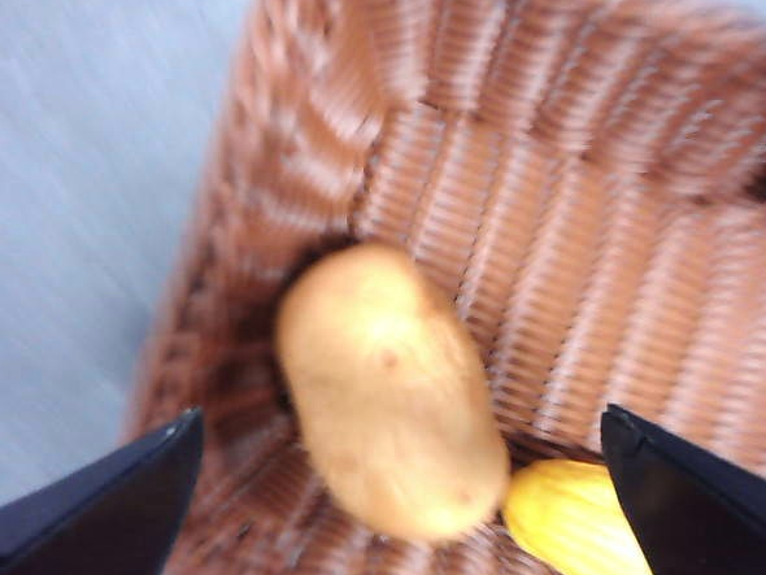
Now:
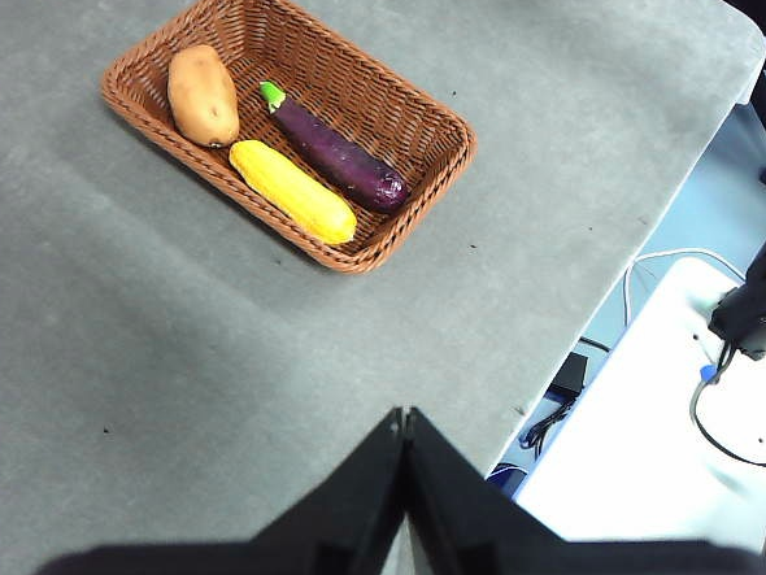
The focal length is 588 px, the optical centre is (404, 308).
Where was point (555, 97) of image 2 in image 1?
out of view
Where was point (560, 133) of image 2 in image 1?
out of view
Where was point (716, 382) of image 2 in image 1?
out of view
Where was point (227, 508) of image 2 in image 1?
out of view
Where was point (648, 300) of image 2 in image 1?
out of view
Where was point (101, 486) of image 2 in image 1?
out of view
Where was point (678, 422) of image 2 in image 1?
out of view
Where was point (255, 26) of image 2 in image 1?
out of view
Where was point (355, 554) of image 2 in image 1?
on the gripper
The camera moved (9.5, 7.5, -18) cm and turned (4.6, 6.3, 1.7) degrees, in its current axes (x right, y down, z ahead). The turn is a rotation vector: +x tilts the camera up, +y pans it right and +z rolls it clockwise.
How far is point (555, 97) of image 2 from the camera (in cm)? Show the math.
Match in image 1: out of view, so can't triangulate
Estimated depth ≈ 65.1 cm
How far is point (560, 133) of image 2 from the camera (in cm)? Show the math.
Match in image 1: out of view, so can't triangulate
Estimated depth ≈ 63.2 cm
